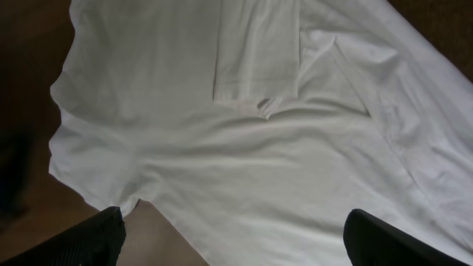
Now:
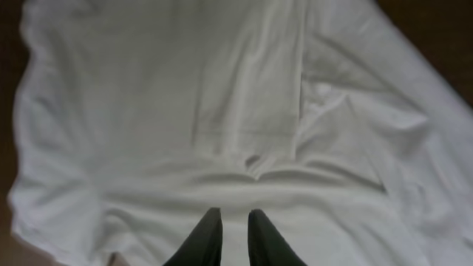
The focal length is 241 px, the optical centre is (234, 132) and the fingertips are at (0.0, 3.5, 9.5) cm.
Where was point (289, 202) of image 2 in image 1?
[294, 136]
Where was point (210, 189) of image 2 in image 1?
[228, 133]
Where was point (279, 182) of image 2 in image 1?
[286, 120]
